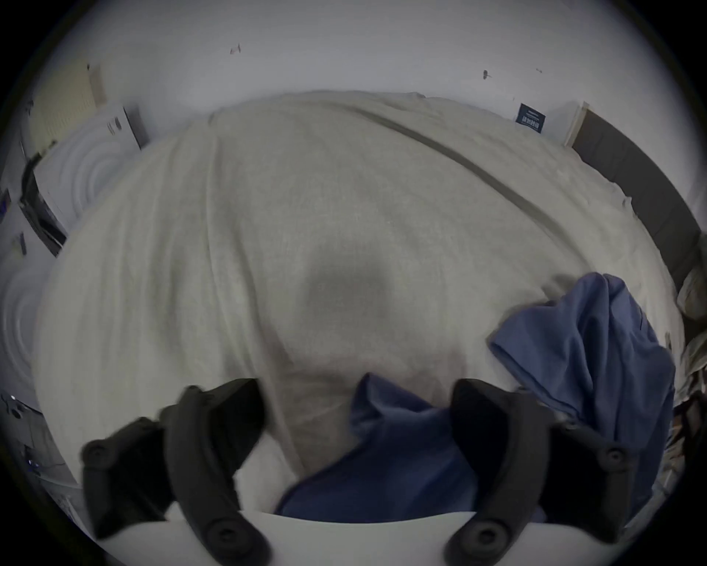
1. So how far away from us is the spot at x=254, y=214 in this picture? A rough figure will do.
Approximately 15 cm.
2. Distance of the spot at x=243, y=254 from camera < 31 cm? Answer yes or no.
Yes.
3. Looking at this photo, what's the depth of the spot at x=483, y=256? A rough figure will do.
Approximately 13 cm.
